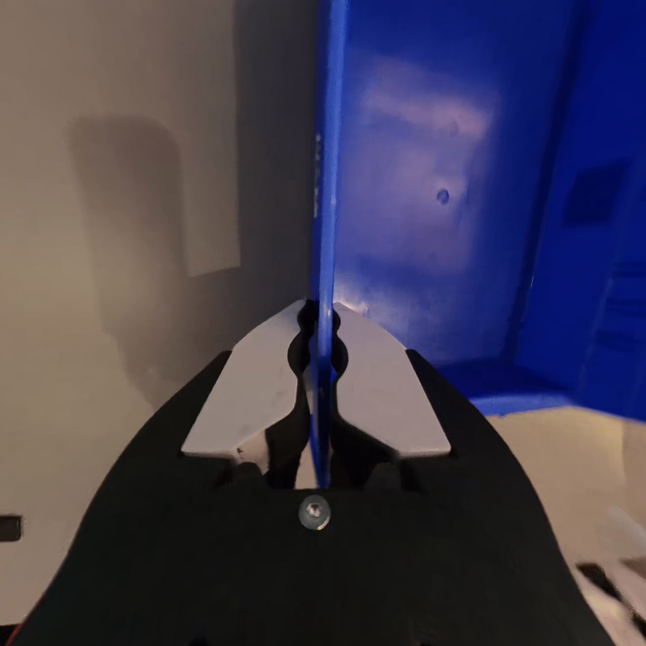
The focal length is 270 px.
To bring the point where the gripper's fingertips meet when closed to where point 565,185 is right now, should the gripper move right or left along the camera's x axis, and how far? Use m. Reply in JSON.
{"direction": "right", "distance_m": 0.182}

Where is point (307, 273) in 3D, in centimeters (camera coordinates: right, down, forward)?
(-1.1, -3.4, 18.8)

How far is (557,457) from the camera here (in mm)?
290

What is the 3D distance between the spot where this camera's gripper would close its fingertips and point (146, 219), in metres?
0.118

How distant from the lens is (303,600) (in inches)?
1.59

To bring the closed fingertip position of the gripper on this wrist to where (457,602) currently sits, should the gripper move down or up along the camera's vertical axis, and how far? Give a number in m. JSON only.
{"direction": "down", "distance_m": 0.050}

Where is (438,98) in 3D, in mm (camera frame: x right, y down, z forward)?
(75, -146, 176)

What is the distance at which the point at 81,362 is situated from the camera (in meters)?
0.172

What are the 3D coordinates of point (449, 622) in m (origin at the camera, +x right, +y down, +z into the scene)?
(0.018, 0.042, 0.038)

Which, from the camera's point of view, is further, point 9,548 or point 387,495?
point 9,548

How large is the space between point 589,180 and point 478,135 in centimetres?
8.5

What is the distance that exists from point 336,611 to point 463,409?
0.174 ft

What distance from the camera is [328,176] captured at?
3.66 inches

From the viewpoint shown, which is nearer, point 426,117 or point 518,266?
point 426,117

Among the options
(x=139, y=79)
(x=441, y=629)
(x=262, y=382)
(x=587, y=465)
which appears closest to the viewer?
(x=441, y=629)

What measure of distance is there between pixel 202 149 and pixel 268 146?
38 millimetres

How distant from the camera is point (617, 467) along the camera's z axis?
316 mm

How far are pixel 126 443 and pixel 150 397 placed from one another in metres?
0.039

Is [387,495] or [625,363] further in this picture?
[625,363]

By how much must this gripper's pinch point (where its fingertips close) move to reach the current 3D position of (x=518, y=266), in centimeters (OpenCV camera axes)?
(16.0, -3.7, 7.6)

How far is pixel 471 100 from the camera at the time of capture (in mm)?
182

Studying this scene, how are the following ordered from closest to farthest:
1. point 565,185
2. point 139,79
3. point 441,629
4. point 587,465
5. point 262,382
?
1. point 441,629
2. point 262,382
3. point 139,79
4. point 565,185
5. point 587,465

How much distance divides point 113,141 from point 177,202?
0.042 meters

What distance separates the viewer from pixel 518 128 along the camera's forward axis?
0.194 metres

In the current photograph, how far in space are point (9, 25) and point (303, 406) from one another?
0.748 ft

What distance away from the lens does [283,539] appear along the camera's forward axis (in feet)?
0.153

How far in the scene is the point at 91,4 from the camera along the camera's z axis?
13.5cm
